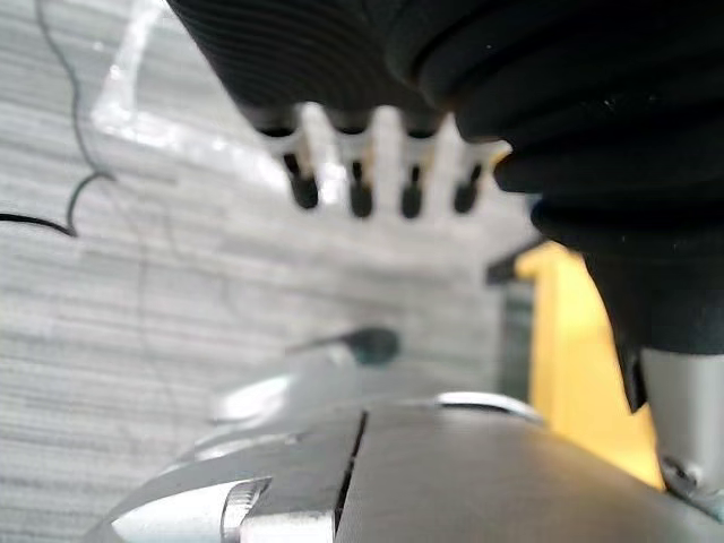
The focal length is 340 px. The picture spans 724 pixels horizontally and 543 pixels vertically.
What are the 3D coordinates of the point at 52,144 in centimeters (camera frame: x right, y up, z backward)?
(-46.8, 20.1, -49.2)

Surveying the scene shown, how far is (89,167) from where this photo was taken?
499mm

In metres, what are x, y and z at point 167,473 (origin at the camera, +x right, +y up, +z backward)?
(-0.084, -0.079, -0.140)

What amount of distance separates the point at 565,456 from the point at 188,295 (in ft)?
1.682

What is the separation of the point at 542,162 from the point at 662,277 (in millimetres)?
36

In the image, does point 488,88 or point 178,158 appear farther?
point 178,158

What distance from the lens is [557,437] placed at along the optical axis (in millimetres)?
133

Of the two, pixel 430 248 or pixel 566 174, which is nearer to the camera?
pixel 566 174

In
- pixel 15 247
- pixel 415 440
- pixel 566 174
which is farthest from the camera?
pixel 15 247

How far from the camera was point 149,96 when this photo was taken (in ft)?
1.762

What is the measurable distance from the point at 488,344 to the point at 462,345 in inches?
1.94

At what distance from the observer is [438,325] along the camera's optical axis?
569 millimetres

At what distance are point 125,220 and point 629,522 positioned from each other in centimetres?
61.4

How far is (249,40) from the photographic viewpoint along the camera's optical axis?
8.3 centimetres

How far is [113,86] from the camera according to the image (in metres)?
0.527

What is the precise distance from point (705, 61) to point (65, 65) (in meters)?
0.762

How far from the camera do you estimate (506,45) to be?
0.200 ft

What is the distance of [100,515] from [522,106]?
610mm

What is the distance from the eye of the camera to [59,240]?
0.475 m

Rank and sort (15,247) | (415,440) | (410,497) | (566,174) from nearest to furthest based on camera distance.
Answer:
(566,174) → (410,497) → (415,440) → (15,247)

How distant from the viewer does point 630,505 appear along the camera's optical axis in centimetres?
8.1

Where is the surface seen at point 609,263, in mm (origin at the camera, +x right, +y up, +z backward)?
(55, 4, -79)

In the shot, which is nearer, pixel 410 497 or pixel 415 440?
pixel 410 497
